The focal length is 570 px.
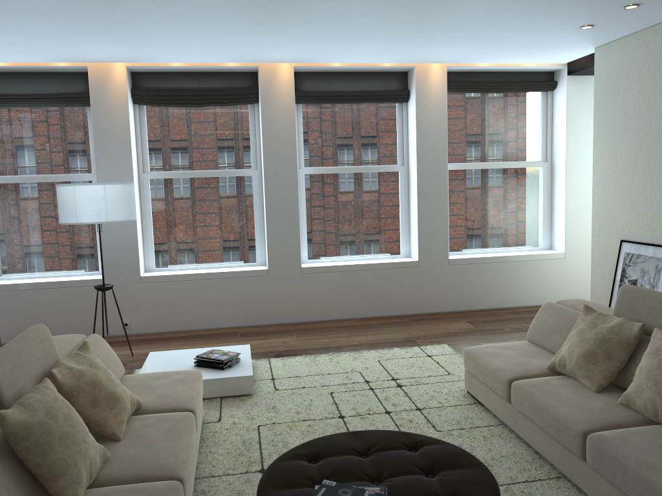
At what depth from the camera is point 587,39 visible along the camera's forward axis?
570 cm

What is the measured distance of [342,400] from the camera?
4.31 meters

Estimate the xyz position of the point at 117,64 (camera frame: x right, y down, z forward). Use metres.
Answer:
(-2.32, -2.00, 6.25)

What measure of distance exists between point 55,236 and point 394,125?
4.27 metres

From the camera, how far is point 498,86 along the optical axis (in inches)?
284

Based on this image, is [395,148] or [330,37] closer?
[330,37]

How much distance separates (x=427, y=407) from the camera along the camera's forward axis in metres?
4.13

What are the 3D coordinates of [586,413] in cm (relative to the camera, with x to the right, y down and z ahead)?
(136, 88, 304)

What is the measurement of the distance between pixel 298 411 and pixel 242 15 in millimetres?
3086

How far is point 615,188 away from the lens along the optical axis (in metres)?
5.90

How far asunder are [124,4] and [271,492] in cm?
354

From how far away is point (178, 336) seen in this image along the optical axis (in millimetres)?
6431

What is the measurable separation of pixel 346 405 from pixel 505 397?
1157mm

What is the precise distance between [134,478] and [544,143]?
6.67m

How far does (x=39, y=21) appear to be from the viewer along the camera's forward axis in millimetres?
4525

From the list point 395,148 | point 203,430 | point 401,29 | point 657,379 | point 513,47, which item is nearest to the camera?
point 657,379

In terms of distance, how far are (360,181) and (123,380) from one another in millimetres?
4152

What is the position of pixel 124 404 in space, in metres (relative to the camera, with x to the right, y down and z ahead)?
(-1.09, 0.83, 3.04)

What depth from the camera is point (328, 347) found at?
5.82m

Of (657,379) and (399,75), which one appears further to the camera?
(399,75)

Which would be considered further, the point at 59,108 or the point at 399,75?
the point at 399,75

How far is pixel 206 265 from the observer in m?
6.91

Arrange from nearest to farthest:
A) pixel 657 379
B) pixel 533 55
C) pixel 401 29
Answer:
pixel 657 379 < pixel 401 29 < pixel 533 55
